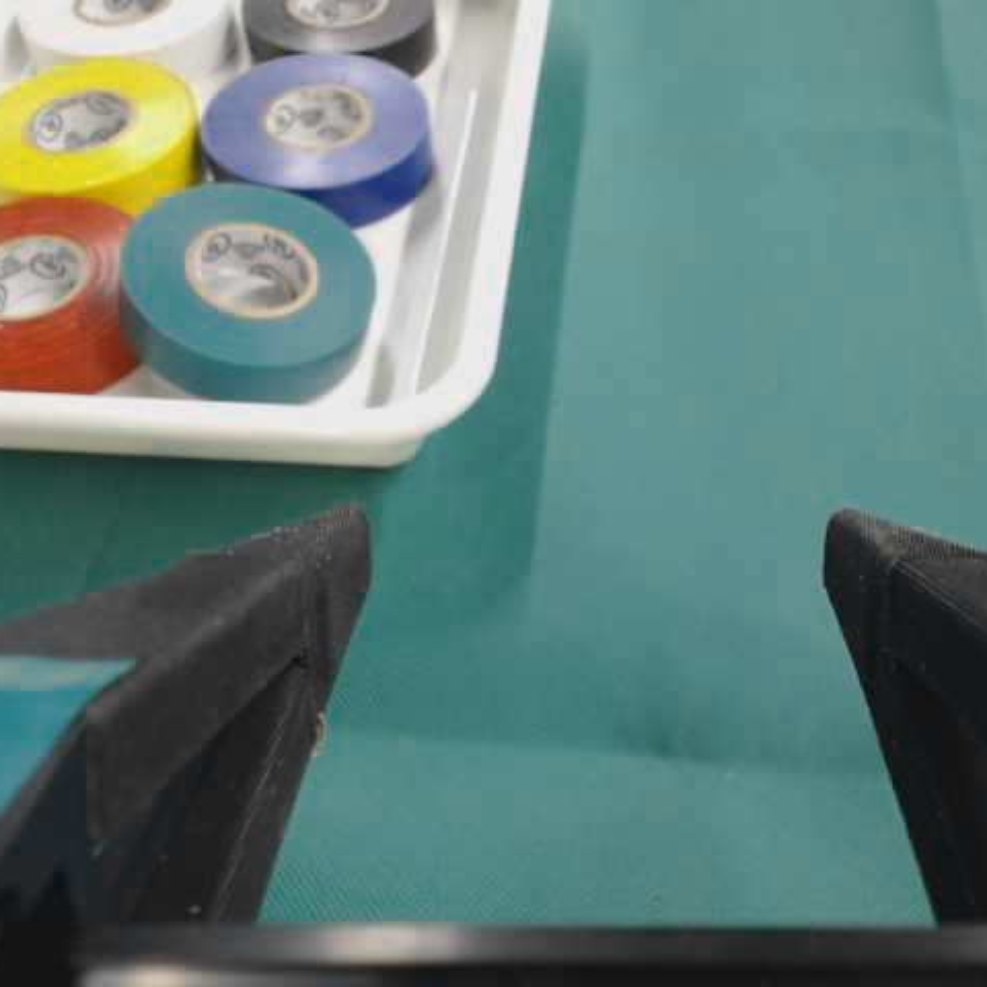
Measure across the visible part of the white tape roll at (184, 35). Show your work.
True size ≈ 7.1 cm
Opposite edges: (27, 40), (231, 40)
Apparent size = 231 - 27 = 204 px
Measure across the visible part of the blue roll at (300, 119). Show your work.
True size ≈ 7.4 cm
Opposite edges: (223, 92), (433, 166)
Apparent size = √((433 - 223)² + (166 - 92)²) = 223 px
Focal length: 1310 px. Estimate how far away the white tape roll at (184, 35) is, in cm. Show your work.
Distance = focal length · true size / apparent size = 1310 · 7.1 / 204 = 45.6 cm
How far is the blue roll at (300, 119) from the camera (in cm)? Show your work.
Distance = focal length · true size / apparent size = 1310 · 7.4 / 223 = 43.5 cm
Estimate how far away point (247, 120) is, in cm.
43.0
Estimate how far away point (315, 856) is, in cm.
28.8
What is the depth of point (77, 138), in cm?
42.7
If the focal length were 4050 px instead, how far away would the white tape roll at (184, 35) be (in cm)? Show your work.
Distance = focal length · true size / apparent size = 4050 · 7.1 / 204 = 141.0 cm
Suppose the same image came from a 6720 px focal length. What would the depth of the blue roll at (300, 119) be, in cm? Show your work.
Distance = focal length · true size / apparent size = 6720 · 7.4 / 223 = 223.0 cm
